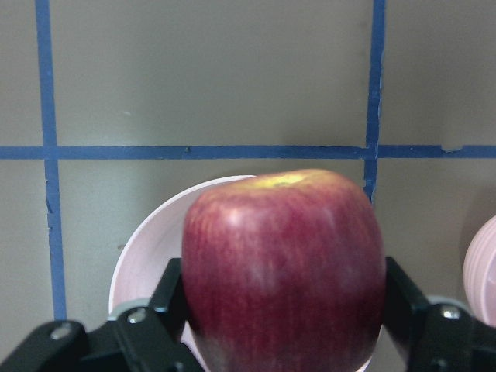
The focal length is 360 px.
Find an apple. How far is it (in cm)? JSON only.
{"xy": [284, 263], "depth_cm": 11.2}
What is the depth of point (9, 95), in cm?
25.8
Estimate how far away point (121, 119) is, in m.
0.263
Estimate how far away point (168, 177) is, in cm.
27.0
